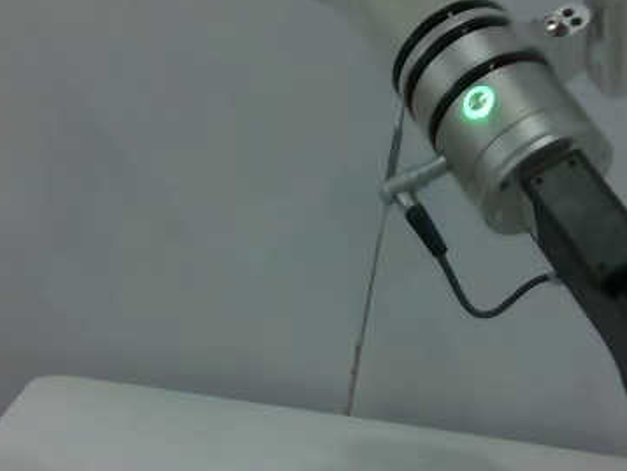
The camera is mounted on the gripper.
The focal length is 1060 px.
How far is point column 252, row 153 from where the picture was taken? Answer in m. 0.688
Say the depth of point column 250, row 375. Answer in m. 0.724
Depth reading at point column 37, row 159? Answer in m. 0.686
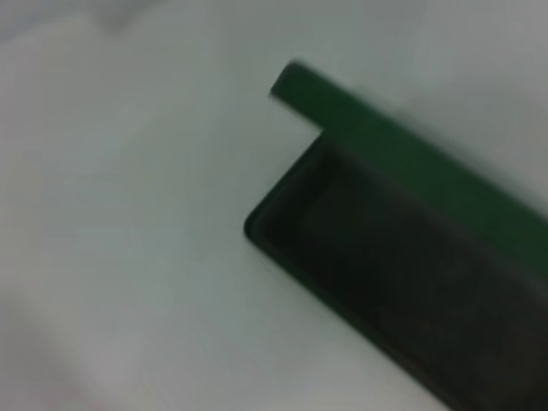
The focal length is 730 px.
How far is the case seen at column 456, row 329 from where the picture was taken? Answer in m. 0.286
Say the depth of point column 417, row 290. Answer in m. 0.294
Depth reading at point column 252, row 55? Answer in m. 0.364
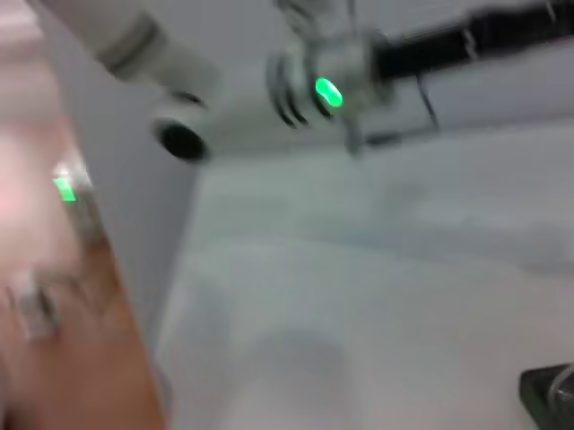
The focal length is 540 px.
How far is the case seen at column 549, row 391 from where the picture was taken? Answer in m. 0.322
Say the depth of point column 360, row 324. Answer in m. 0.403
Depth reading at point column 502, row 235? Answer in m. 0.488
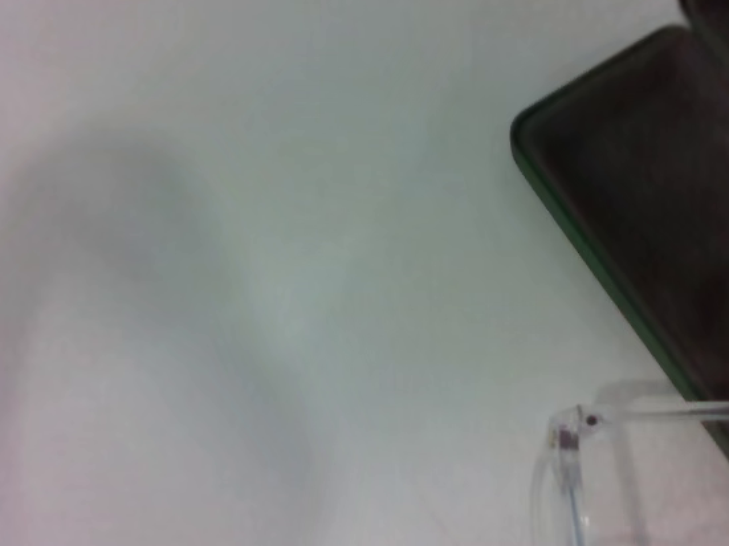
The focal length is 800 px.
How far is the case seen at column 671, row 219 from where the picture was taken? Answer in m. 0.236
Say the depth of point column 265, row 35. Answer in m. 0.302
Depth reading at point column 529, row 159? Answer in m. 0.246
